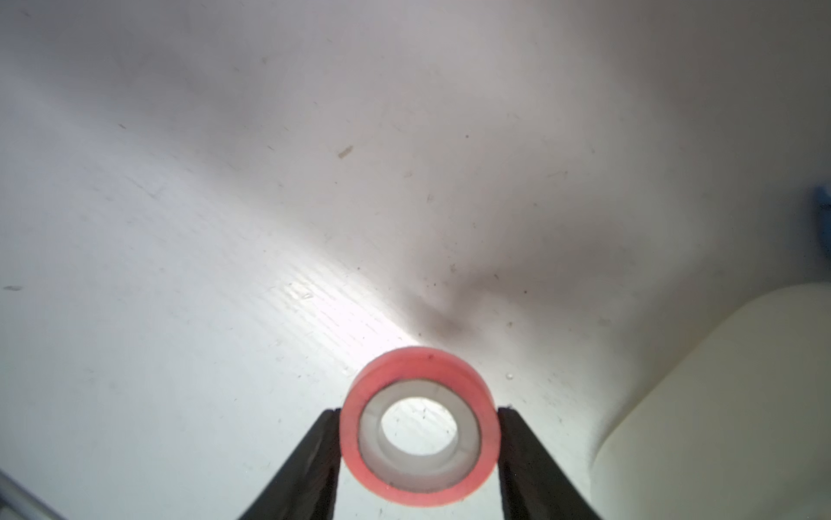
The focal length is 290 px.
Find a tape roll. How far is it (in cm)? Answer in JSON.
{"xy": [422, 481], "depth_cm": 8.6}
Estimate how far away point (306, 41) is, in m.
0.122
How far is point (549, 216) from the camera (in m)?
0.125
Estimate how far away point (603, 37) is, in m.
0.112
